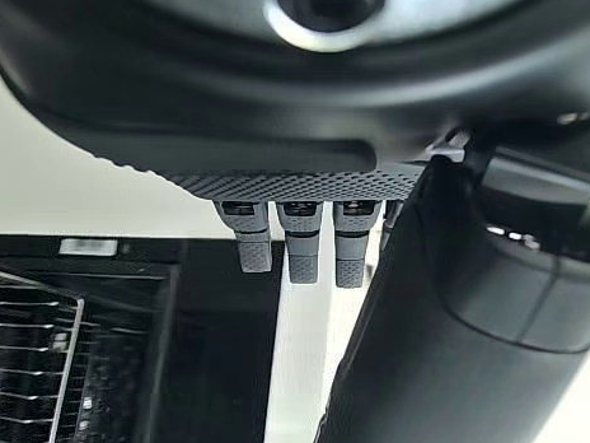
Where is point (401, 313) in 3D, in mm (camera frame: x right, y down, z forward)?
(17, 15, 61)

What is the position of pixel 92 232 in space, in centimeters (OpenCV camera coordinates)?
(-20.8, 1.3, 42.0)

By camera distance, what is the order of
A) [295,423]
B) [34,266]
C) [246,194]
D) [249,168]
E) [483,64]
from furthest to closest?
[34,266]
[295,423]
[246,194]
[249,168]
[483,64]

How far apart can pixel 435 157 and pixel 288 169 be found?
0.084ft

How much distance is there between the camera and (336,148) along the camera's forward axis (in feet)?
0.20

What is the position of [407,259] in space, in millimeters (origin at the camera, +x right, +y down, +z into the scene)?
(18, 6, 60)

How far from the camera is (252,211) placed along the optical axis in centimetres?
14.1

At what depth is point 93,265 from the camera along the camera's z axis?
1.346 ft

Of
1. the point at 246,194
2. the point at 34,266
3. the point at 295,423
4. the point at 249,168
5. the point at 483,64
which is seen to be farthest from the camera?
the point at 34,266

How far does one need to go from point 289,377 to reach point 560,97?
0.27 meters

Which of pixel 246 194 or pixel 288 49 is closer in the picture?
pixel 288 49

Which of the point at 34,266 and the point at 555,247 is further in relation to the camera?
the point at 34,266

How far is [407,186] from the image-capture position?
100mm

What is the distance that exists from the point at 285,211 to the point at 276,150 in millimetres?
91

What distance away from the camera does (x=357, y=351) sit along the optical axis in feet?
0.23

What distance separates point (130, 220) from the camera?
410 millimetres

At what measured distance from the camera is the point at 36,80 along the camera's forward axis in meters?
0.06

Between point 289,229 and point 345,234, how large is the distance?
2.5 cm

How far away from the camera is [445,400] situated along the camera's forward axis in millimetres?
58

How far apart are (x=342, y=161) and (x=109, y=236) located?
0.40 metres

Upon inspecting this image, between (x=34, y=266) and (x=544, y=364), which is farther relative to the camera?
(x=34, y=266)

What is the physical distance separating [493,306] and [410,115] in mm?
29

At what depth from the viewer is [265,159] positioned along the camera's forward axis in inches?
2.64
